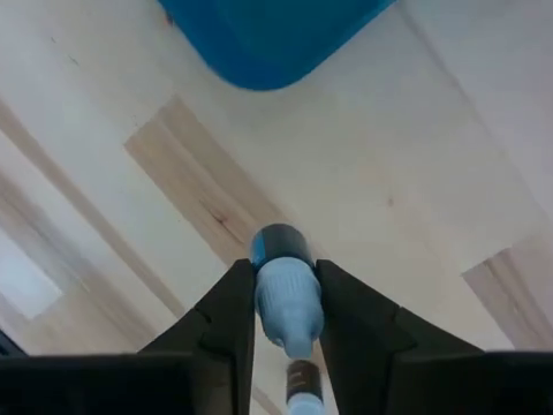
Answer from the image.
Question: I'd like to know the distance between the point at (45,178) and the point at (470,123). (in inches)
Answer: 8.1 inches

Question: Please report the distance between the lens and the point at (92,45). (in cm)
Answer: 16.6 centimeters

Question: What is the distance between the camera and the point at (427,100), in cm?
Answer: 16.5 centimeters

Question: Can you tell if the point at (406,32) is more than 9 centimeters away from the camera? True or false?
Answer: True

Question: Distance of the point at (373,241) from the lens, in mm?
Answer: 186 millimeters

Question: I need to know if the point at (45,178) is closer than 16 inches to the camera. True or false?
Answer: True

